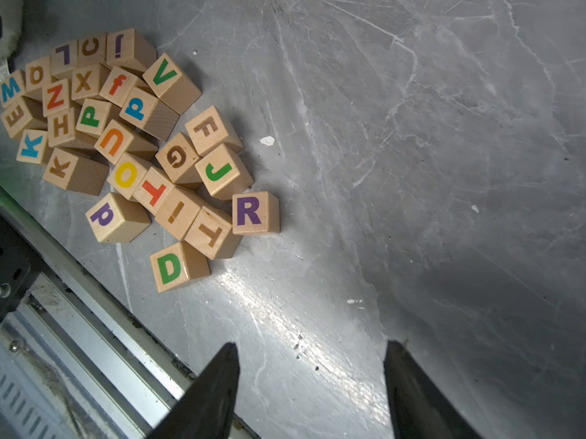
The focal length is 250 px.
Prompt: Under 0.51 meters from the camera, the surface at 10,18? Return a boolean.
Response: true

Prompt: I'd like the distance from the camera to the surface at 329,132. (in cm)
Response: 21.2 centimeters

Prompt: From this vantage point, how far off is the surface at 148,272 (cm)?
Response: 23.8 centimeters

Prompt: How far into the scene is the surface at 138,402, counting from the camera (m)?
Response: 0.224 meters

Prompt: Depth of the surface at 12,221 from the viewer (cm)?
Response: 27.6 centimeters

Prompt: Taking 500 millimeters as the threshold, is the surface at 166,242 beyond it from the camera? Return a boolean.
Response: false

